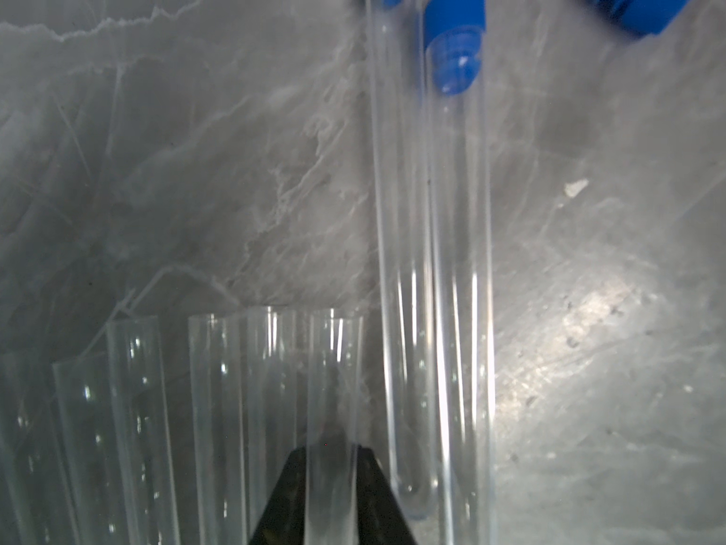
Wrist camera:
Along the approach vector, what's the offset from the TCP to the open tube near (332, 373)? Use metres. Around 0.018 metres
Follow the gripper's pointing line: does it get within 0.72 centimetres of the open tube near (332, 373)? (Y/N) N
